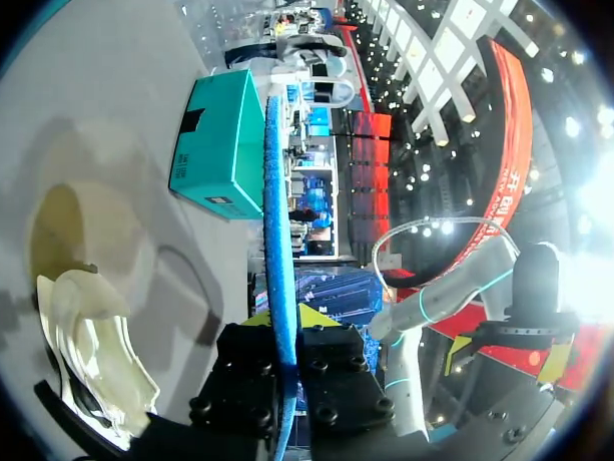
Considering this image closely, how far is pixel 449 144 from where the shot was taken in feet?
14.26

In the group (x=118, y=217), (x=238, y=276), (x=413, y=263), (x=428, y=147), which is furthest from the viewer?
(x=413, y=263)

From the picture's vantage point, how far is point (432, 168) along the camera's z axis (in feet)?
17.01

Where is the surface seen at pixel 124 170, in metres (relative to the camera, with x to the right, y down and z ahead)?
(-0.270, -0.088, 0.219)

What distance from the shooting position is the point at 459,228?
13.569 ft

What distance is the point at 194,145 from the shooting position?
35.2 centimetres

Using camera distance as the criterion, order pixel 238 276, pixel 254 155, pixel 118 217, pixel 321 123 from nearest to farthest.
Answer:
pixel 118 217 → pixel 254 155 → pixel 238 276 → pixel 321 123

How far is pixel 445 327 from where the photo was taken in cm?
387.4

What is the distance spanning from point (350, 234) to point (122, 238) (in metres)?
7.04

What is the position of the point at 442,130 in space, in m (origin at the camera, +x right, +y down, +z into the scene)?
(3.595, -2.605, 4.311)

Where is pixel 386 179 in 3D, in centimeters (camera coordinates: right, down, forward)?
(275.3, -174.5, 686.9)

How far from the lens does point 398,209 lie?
690.0 centimetres

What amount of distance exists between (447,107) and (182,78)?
247.15 inches

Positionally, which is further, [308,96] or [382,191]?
[382,191]

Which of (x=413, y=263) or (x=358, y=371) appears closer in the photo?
(x=358, y=371)

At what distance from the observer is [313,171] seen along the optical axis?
6.98 meters

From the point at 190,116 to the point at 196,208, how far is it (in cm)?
22.4

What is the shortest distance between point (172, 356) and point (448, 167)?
240.71 inches

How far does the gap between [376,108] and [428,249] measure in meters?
5.41

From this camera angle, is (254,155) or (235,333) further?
(254,155)

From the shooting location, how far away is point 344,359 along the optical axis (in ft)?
0.23

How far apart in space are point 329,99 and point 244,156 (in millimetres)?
6315

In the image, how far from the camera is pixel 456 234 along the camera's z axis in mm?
4228
